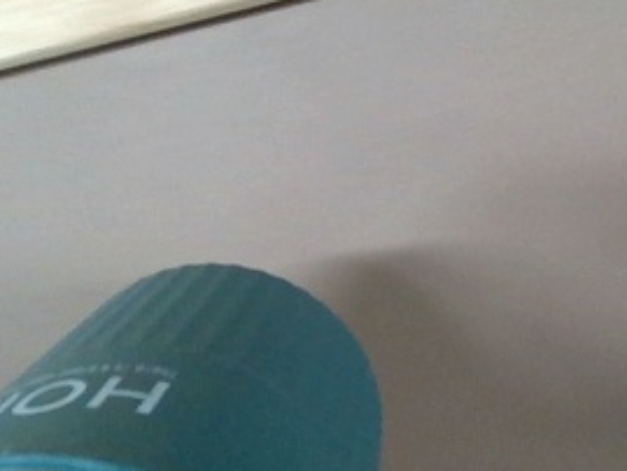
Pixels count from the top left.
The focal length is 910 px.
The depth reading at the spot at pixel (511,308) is 10.7 in.
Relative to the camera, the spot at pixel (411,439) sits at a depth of 11.3 in.
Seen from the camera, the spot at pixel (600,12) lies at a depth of 9.8 in.
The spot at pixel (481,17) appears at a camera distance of 10.2 in.
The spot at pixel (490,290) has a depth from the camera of 10.7 in.
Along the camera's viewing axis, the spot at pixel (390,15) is 10.5 in out.
